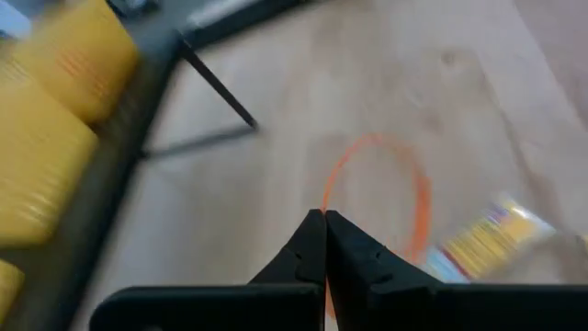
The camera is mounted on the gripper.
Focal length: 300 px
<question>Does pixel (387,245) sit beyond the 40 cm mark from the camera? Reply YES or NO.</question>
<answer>NO</answer>
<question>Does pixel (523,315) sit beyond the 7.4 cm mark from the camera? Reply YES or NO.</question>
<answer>NO</answer>
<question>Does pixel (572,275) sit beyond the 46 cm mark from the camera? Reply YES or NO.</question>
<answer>NO</answer>
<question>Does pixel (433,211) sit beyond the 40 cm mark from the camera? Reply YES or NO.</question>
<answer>NO</answer>
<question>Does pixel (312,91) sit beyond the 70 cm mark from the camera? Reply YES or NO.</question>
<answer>NO</answer>
